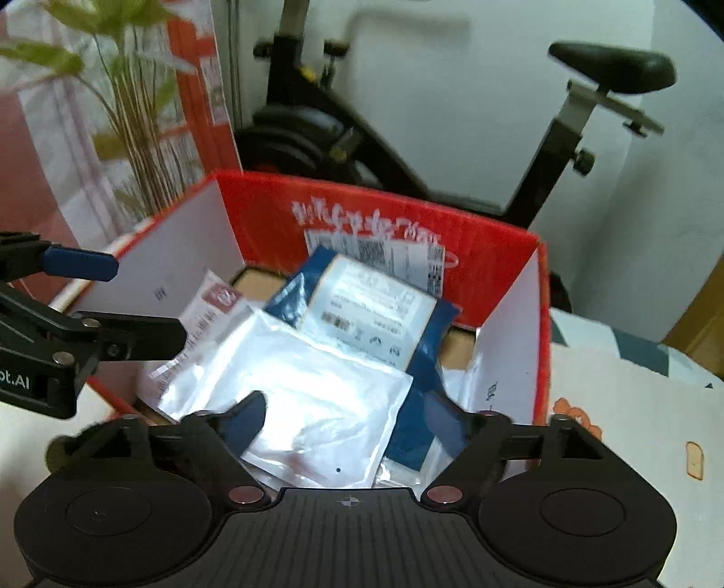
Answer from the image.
Which is at less depth: pixel 173,106 or pixel 98,417? Tell me briefly.

Of pixel 173,106 and pixel 98,417, nearest the camera position is pixel 98,417.

Is pixel 93,271 further back in the scene than pixel 600,189?

Nope.

Pixel 472,348 and pixel 470,177: which of them is farther from the lens? Tell me briefly.

Of pixel 472,348 and pixel 470,177, the more distant from the viewpoint is pixel 470,177.

Determine whether pixel 236,364 is located at a distance greater than 34 centimetres from the camera.

Nope.

